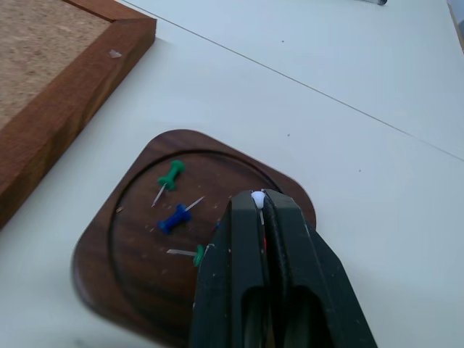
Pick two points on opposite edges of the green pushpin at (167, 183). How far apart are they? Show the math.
Physical span ≈ 2.2 cm
Edges: (154, 200), (183, 163)
Apparent span = √((183 − 154)² + (200 − 163)²) = 47 px
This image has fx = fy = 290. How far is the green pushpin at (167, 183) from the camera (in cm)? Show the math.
Depth = focal length × physical span / apparent span = 290 × 2.2 / 47 = 13.6 cm
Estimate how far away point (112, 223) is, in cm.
11.3
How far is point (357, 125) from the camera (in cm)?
20.9
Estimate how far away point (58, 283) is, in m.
0.106
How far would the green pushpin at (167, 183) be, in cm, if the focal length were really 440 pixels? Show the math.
Depth = focal length × physical span / apparent span = 440 × 2.2 / 47 = 20.6 cm
